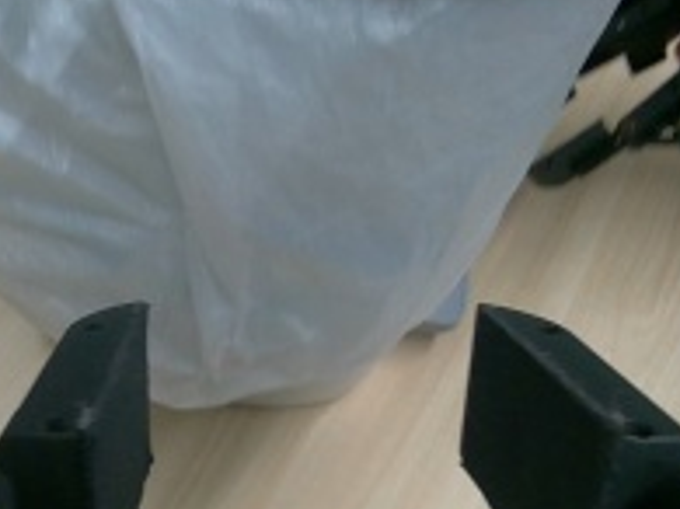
I want to know how far pixel [587, 280] is from the camera. A rough figure will do. Spell it out.
Answer: forty-three centimetres
How far is it from pixel [587, 280] over to pixel [176, 381]? A rough figure will do. Spell it out.
Answer: twenty-eight centimetres
How far would I have to move to get from pixel [399, 71] to pixel [486, 406] in a straight line? A rough figure will do. Spell it out.
Answer: nine centimetres
how much further is pixel [5, 381] than pixel [176, 381] from the cam
A rough figure will do. Spell it out.
Answer: eleven centimetres
Please tell me the depth of pixel [329, 224] as seen from the camera. A rough figure will do. Spell it out.
Answer: nineteen centimetres
From where the camera stands, is pixel [399, 71] or pixel [563, 374] closer?
Answer: pixel [563, 374]
How far is pixel [329, 224] located from pixel [563, 374]? A rough figure will do. Spell it out.
Answer: eleven centimetres
please estimate depth for pixel [486, 406]
A rough figure will do. Spell it out.
Answer: ten centimetres
